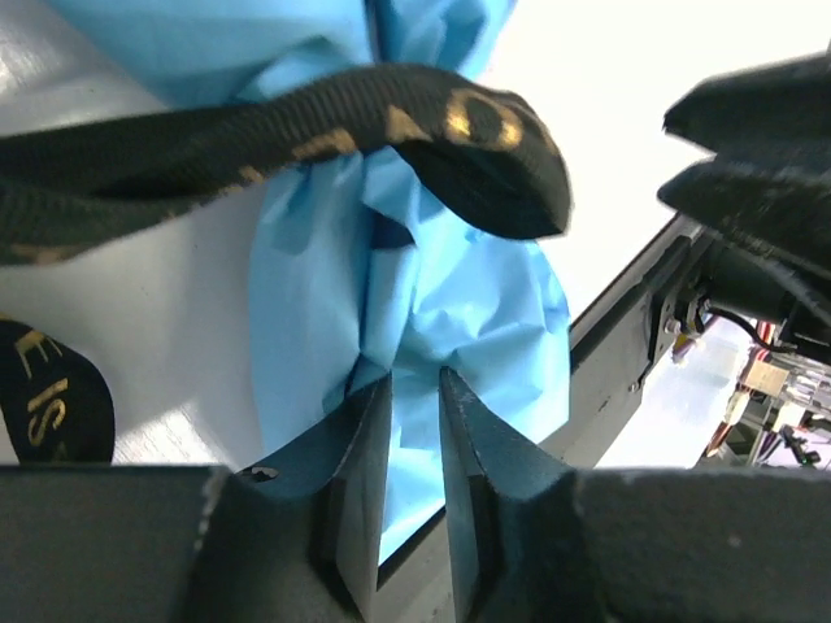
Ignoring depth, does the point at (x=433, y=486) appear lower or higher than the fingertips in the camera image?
lower
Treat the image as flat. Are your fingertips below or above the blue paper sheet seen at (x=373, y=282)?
below
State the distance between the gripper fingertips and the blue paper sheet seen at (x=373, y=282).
3.9 cm
